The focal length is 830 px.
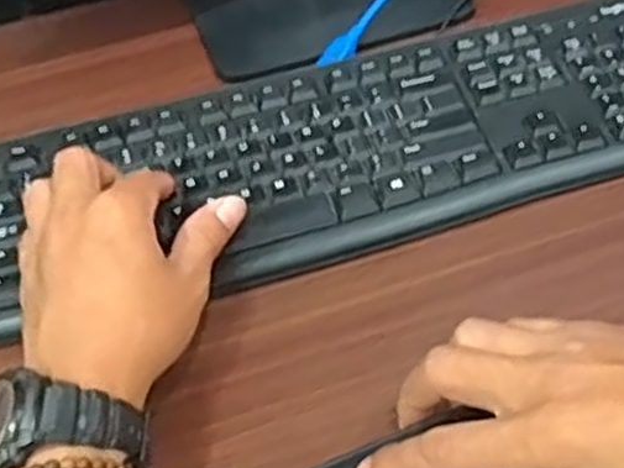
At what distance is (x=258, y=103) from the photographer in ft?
1.71

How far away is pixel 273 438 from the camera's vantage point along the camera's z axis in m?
0.39

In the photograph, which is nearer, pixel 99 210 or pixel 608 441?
pixel 608 441

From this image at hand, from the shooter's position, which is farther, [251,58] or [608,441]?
[251,58]

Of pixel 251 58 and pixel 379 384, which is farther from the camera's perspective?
pixel 251 58

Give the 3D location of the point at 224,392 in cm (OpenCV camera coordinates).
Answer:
(-4.1, 7.7, 41.3)

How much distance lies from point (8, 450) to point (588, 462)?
21.4cm

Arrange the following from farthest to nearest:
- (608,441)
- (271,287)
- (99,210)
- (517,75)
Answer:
(517,75), (271,287), (99,210), (608,441)

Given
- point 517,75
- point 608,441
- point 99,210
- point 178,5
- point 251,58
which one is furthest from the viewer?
point 178,5

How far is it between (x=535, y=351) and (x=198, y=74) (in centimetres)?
36.2

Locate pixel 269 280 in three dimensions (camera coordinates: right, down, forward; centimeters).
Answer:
(-2.0, 2.5, 44.5)

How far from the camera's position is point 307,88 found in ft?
1.73

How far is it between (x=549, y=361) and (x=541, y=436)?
3.3 cm

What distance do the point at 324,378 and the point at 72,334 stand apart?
119 millimetres

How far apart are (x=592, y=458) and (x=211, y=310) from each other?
0.715 ft

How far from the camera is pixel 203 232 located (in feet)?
1.41

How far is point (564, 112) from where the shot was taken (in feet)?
1.55

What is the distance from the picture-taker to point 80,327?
1.188 ft

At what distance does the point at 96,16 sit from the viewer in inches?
25.93

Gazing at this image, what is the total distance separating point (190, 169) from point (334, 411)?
0.569ft

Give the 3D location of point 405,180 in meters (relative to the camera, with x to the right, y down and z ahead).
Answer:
(0.053, -0.029, 0.460)

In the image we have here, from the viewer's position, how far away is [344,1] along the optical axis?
62.7cm

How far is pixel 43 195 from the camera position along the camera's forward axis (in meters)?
0.43
